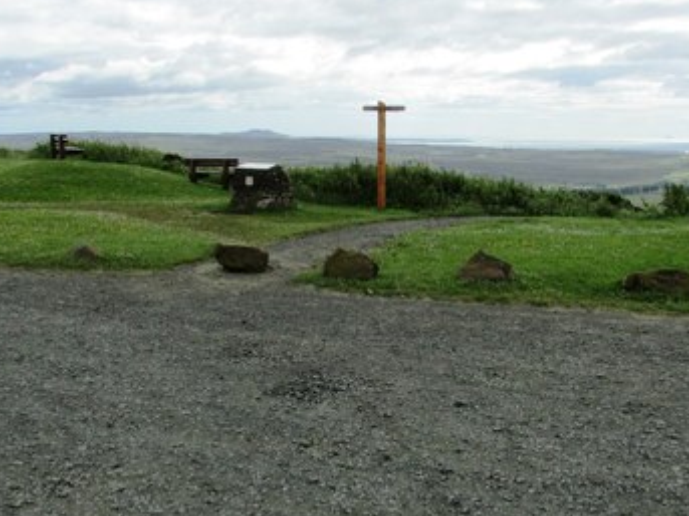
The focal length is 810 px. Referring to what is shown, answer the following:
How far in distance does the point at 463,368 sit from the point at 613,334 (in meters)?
3.01

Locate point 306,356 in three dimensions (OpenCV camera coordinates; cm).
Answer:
(-49, 130, 1067)

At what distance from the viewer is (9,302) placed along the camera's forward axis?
45.5 ft

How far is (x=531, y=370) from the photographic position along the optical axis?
1011 centimetres

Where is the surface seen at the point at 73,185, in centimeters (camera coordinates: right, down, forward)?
(-1082, -287, 3328)

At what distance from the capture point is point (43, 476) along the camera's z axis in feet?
22.9

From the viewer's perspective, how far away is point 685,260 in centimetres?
1709

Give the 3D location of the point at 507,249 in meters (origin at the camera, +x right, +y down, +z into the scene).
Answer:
(3.79, -0.18, 18.73)

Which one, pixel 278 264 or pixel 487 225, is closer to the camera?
pixel 278 264

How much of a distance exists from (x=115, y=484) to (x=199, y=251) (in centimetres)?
1175

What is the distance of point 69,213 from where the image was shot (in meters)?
24.9

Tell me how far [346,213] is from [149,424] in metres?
20.1

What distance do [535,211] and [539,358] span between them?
858 inches

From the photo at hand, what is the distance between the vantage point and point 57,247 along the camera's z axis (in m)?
18.6

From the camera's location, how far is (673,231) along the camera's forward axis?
22.2 m

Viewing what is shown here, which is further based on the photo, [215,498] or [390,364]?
[390,364]

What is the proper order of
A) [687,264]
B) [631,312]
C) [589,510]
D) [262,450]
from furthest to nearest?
[687,264] > [631,312] > [262,450] > [589,510]

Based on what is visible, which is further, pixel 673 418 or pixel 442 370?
pixel 442 370

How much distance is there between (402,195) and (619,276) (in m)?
16.6

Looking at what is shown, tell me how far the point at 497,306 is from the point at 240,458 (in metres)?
7.45

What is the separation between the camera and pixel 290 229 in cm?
2293

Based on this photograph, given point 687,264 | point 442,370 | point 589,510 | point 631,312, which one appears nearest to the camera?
point 589,510

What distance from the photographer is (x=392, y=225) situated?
82.6 ft
